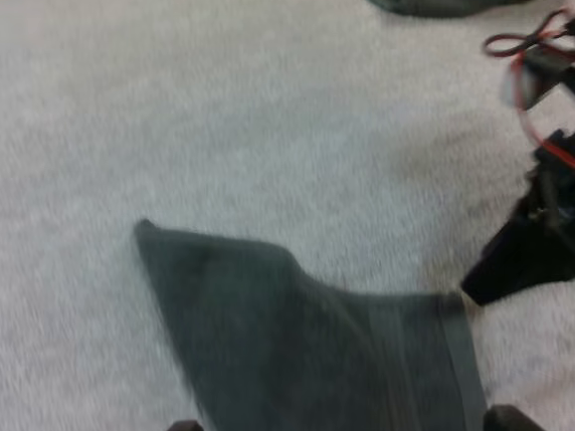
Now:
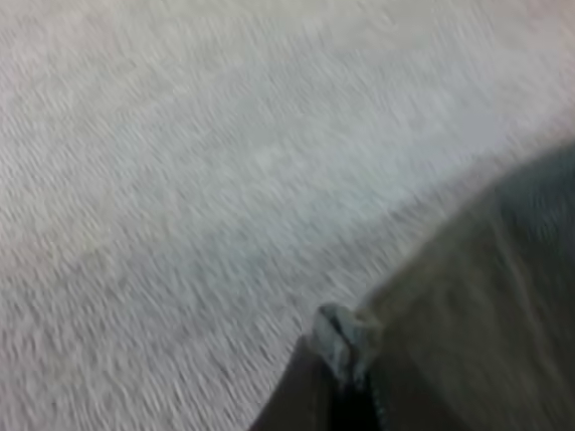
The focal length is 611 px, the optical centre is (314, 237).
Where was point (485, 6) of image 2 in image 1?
[366, 68]
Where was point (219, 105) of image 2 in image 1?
[221, 101]
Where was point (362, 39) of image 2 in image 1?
[299, 78]
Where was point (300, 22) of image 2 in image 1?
[266, 66]
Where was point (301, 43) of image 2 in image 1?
[266, 76]
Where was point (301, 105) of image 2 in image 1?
[263, 105]
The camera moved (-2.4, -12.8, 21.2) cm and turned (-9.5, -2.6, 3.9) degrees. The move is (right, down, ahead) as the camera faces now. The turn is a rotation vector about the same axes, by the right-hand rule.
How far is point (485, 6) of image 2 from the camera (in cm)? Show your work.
In image 1: (366, 68)
Lens distortion: small
Without the rotation = (366, 68) rotated by (9.5, 2.6, -3.9) degrees = (382, -53)
Shift in x = 382 - 485 = -103 px
Pixels from centre = 382 - 314 = 68 px
Depth = (focal length × move right - pixels from centre × move ahead) / shift = (611 × (-2.4) - 68 × 21.2) / (-103) = (-1466.4 - 1441.6) / (-103) = -2908 / (-103) = 28.2 cm
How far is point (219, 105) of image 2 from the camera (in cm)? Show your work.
In image 1: (221, 101)
Lens distortion: small
Without the rotation = (221, 101) rotated by (9.5, 2.6, -3.9) degrees = (232, -3)
Shift in y = -3 - 105 = -108 px
Pixels from centre = -3 - 237 = -240 px
Depth = (focal length × move down - pixels from centre × move ahead) / shift = (611 × (-12.8) - (-240) × 21.2) / (-108) = (-7820.8 - (-5088)) / (-108) = -2732.8 / (-108) = 25.3 cm
